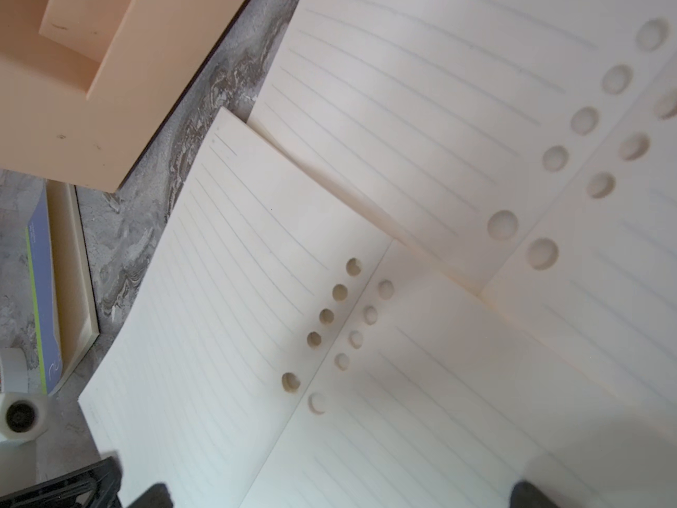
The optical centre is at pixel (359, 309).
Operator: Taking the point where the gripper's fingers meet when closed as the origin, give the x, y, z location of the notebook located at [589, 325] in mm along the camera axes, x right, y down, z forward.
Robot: (62, -46, -6)
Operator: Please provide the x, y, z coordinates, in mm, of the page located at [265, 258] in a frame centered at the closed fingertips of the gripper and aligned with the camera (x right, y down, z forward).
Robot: (-35, -70, 57)
